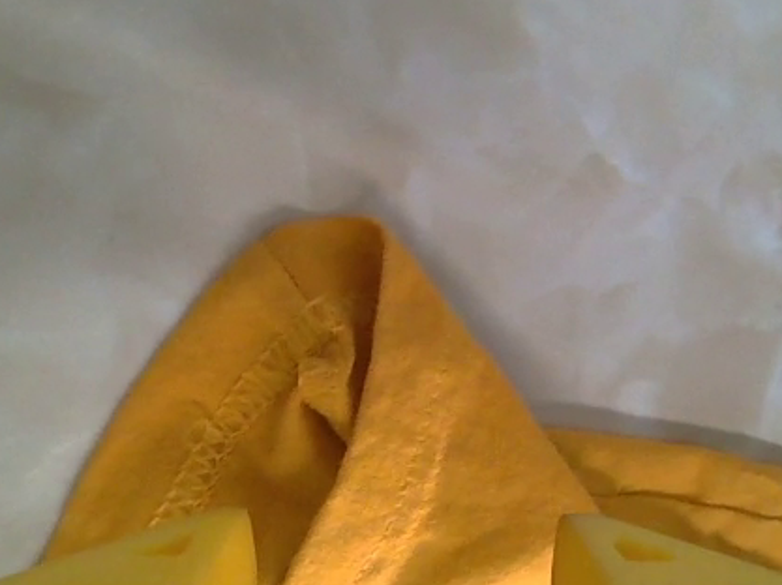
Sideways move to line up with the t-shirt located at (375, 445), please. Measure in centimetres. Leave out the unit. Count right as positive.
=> -0.5
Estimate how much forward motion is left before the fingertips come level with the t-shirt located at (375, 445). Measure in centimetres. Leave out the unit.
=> 2.9
